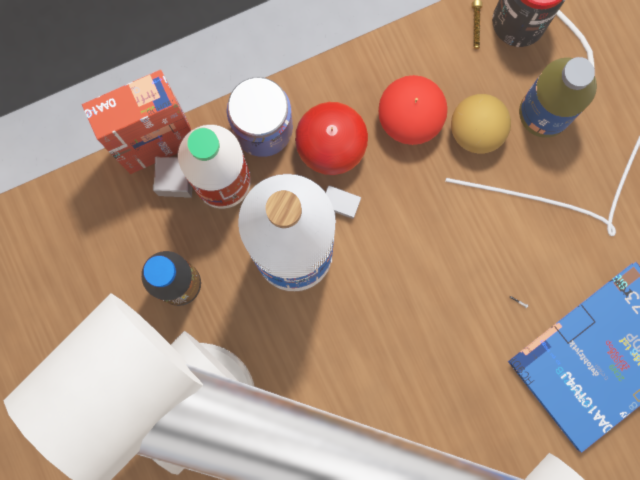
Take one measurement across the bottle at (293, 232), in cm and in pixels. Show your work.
Physical size ≈ 8.4 cm
Edge pixels: (240, 232), (334, 232)
Apparent size = 334 - 240 = 94 px
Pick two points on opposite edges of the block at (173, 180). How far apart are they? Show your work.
Physical size ≈ 4.2 cm
Edge pixels: (172, 196), (175, 158)
Apparent size = √((175 - 172)² + (196 - 158)²) = 38 px
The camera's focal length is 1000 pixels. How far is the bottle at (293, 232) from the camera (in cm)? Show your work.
Depth = focal length × physical size / apparent size = 1000 × 8.4 / 94 = 89.4 cm
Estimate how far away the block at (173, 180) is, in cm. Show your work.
Depth = focal length × physical size / apparent size = 1000 × 4.2 / 38 = 110.5 cm
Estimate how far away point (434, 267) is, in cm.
113.4
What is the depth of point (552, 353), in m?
1.106
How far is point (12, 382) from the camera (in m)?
1.117
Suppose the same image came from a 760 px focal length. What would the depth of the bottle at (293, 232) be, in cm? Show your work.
Depth = focal length × physical size / apparent size = 760 × 8.4 / 94 = 67.9 cm
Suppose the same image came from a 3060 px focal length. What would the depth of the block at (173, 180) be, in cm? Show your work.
Depth = focal length × physical size / apparent size = 3060 × 4.2 / 38 = 338.2 cm
